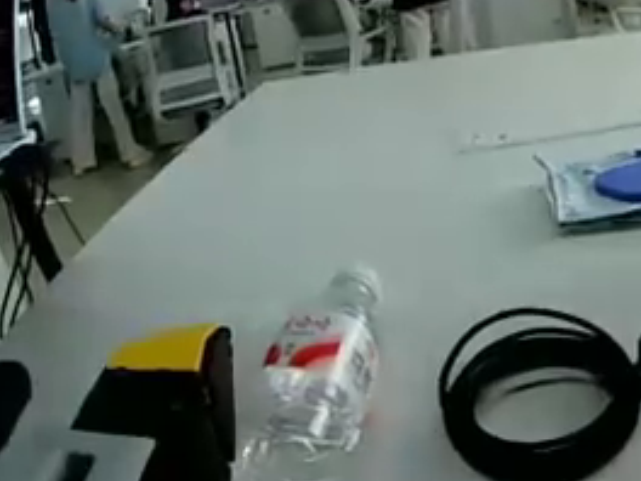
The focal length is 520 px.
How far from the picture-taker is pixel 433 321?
34.3 centimetres

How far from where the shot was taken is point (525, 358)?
277 mm

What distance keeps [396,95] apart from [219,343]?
0.817 m

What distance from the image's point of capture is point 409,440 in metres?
0.263

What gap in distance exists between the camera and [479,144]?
584 millimetres

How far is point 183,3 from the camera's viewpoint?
9.718ft

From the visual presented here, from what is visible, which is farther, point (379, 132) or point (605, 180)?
point (379, 132)

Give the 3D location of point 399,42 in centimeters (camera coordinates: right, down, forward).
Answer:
(43.0, -113.7, 278.7)

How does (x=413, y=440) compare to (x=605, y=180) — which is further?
(x=605, y=180)

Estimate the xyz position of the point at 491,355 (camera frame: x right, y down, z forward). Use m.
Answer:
(0.094, 0.070, 0.284)

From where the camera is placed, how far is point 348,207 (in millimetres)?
527

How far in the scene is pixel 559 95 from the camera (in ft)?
2.221

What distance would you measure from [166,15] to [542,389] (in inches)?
131.31

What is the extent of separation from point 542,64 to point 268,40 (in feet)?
15.722

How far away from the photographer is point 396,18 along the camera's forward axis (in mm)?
2711

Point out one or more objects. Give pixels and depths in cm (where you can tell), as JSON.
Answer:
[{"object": "plastic water bottle", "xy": [299, 397]}, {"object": "white power strip", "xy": [559, 134], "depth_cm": 55.2}, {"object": "white table", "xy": [372, 197], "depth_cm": 53.1}, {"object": "coiled black cable", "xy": [554, 397]}]

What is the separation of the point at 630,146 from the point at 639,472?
15.96 inches

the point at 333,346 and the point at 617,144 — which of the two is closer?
the point at 333,346
